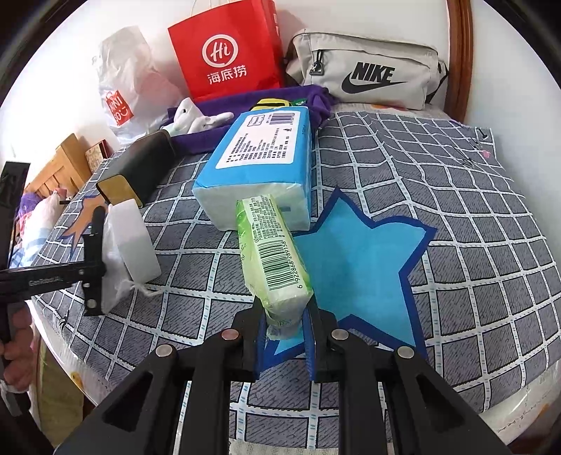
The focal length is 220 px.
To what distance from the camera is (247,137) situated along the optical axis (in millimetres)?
191

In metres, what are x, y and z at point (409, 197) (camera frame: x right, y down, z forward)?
(0.116, -0.038, 0.177)

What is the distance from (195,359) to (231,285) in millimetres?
95

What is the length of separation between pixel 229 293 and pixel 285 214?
75 mm

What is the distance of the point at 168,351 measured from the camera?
61 mm

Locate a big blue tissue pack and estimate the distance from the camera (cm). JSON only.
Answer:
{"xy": [259, 158], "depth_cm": 16.2}

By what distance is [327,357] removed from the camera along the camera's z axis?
0.225ft

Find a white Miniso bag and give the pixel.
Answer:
(123,88)

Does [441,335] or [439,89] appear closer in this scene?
[441,335]

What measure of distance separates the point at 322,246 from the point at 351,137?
0.638ft

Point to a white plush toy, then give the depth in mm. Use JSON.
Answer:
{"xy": [196, 119], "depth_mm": 326}

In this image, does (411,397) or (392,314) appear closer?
(411,397)

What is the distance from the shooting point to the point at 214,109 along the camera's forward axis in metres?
0.419

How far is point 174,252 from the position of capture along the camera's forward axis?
19.0 centimetres

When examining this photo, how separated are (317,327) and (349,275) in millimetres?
74

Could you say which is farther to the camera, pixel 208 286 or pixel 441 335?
pixel 208 286

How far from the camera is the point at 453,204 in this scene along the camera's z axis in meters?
0.176

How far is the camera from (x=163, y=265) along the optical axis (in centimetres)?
18.1

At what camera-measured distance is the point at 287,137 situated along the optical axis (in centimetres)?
17.8

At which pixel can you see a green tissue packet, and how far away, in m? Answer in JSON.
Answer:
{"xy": [270, 252], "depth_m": 0.105}

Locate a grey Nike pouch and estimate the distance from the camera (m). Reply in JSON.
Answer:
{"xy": [368, 70], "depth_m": 0.313}

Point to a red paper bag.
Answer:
(228, 49)

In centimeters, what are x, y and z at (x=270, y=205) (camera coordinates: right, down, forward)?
(-0.8, -1.9, 12.4)
